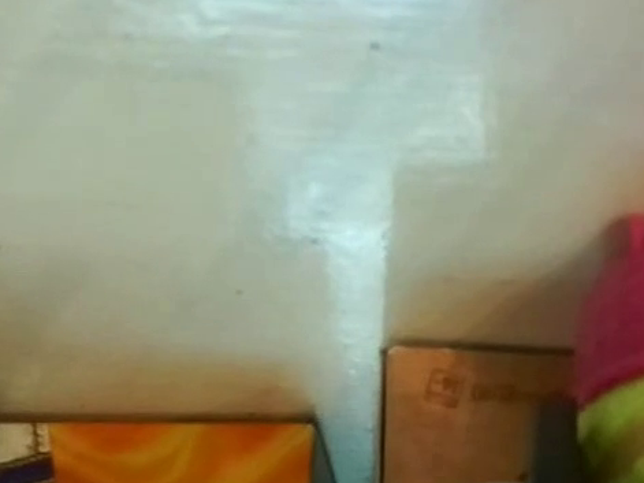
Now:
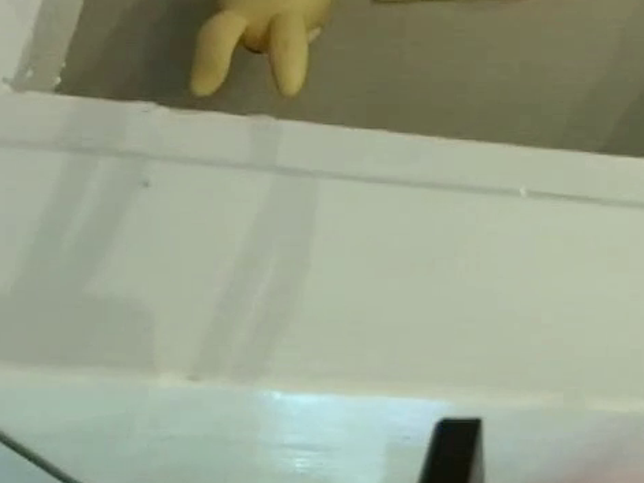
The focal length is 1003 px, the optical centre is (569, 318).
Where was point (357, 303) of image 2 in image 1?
out of view
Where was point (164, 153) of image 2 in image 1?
out of view
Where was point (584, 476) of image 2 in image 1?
out of view
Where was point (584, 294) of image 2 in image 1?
out of view
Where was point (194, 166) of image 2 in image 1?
out of view
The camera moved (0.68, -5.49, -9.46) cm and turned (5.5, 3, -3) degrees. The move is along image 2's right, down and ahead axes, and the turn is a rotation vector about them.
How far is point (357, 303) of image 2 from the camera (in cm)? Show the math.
Same point in image 1: out of view, so can't triangulate
Estimated depth: about 23.3 cm
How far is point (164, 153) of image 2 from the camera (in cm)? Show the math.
Same point in image 1: out of view, so can't triangulate
Estimated depth: about 24.9 cm
